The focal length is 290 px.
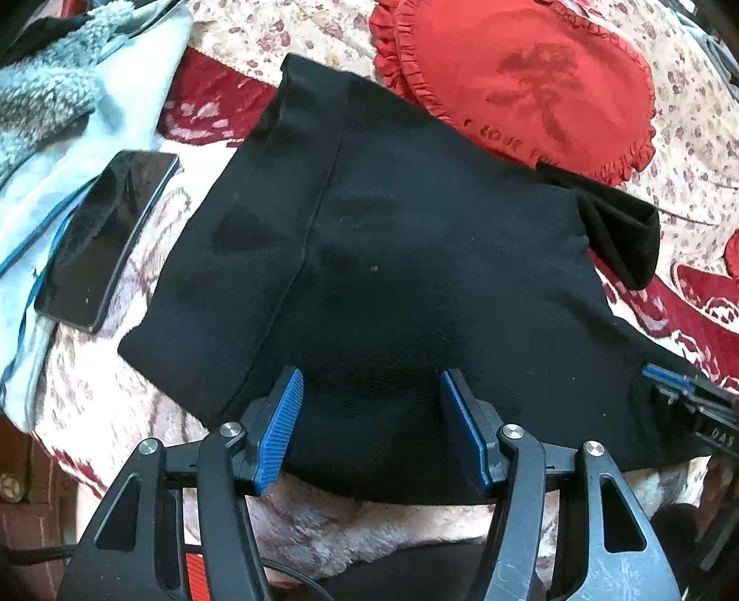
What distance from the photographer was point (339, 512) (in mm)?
111

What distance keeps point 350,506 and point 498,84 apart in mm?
391

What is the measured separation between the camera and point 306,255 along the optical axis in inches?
5.72

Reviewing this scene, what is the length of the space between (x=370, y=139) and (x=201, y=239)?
135 millimetres

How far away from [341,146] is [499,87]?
219 millimetres

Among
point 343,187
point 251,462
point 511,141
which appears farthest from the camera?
point 511,141

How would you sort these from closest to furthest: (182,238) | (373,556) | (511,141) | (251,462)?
1. (251,462)
2. (373,556)
3. (182,238)
4. (511,141)

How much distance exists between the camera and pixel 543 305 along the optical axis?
15.7cm

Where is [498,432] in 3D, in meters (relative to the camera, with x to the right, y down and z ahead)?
(0.039, 0.039, 0.076)

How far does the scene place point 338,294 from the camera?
13.9cm

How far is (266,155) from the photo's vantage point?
16.1 cm

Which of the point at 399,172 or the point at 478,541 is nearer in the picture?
the point at 478,541

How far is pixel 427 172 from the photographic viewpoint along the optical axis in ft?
0.624

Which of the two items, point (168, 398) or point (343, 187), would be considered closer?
point (168, 398)

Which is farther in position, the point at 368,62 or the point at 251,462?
the point at 368,62

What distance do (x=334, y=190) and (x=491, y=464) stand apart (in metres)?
0.161

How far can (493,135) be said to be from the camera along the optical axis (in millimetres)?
292

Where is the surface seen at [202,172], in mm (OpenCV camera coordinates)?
(-131, -101, 189)

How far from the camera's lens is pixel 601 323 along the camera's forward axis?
15.6 centimetres

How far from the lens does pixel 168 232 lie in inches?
6.07

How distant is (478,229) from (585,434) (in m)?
0.148

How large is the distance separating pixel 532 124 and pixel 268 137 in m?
0.294

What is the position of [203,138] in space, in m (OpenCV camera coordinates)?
(-0.163, -0.159, 0.222)
